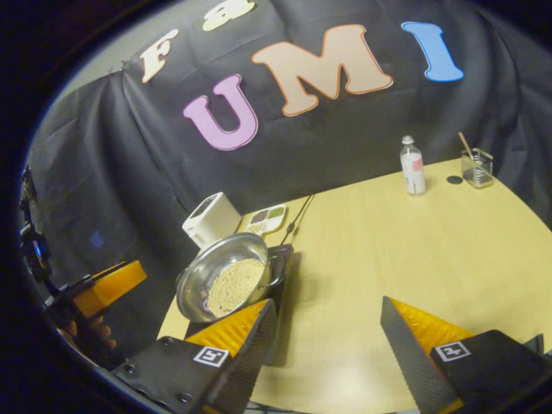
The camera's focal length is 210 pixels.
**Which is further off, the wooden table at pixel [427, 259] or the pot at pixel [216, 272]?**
My answer is the pot.

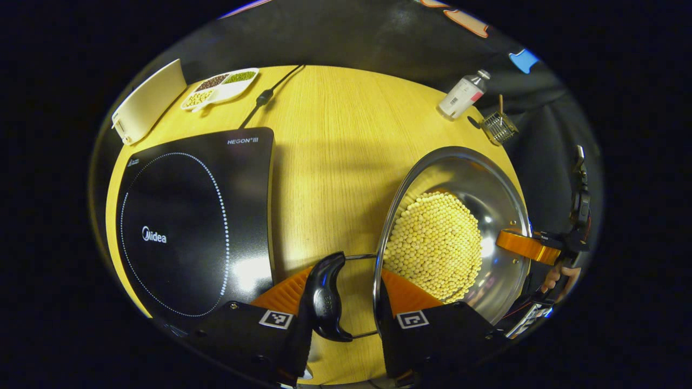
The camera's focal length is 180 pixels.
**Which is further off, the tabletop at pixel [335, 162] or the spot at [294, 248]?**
My answer is the tabletop at pixel [335, 162].

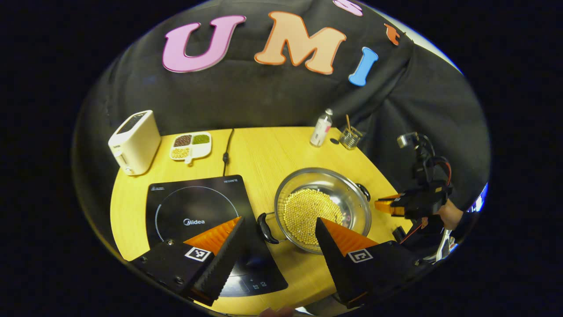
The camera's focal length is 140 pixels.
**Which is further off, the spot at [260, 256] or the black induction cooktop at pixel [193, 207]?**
My answer is the black induction cooktop at pixel [193, 207].

